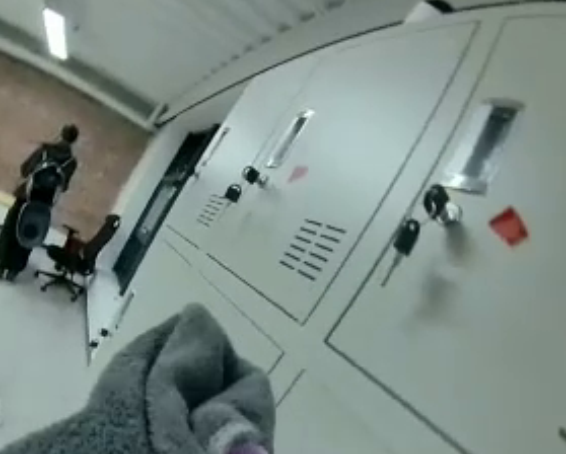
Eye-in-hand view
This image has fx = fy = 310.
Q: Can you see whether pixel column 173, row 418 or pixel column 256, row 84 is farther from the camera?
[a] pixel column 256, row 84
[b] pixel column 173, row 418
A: [a]
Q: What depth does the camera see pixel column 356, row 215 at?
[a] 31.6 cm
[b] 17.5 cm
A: [a]
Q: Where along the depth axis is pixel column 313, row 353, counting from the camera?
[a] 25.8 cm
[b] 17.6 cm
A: [a]
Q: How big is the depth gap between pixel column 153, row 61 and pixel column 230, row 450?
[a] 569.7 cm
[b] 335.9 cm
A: [b]
